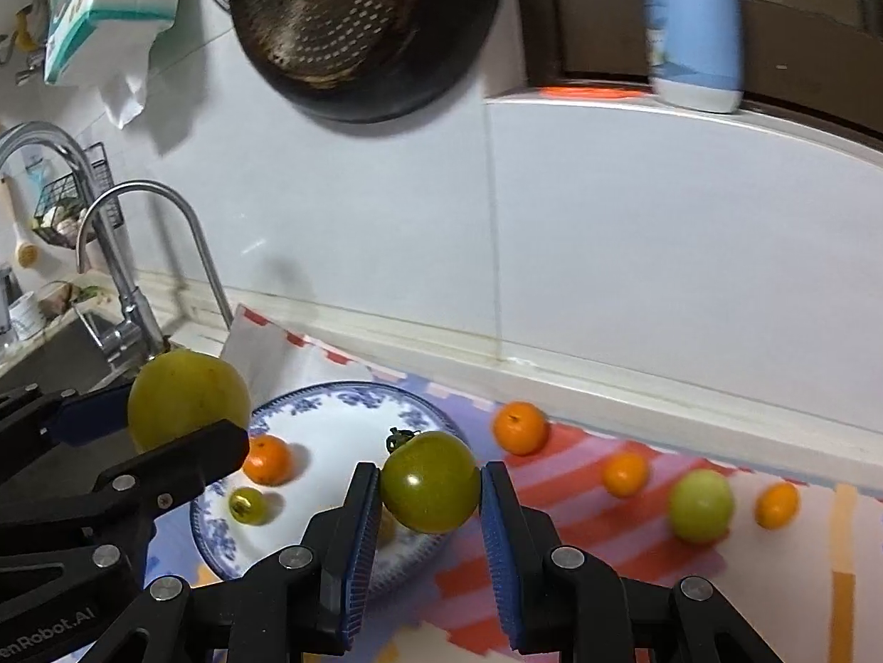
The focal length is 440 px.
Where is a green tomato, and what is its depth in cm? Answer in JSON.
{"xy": [428, 491], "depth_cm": 11.0}
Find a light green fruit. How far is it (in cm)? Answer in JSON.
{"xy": [700, 504], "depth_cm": 22.8}
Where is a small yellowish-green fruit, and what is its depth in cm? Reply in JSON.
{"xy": [247, 504], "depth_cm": 28.6}
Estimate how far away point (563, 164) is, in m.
0.25
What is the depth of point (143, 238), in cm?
59.5
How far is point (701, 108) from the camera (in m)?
0.19
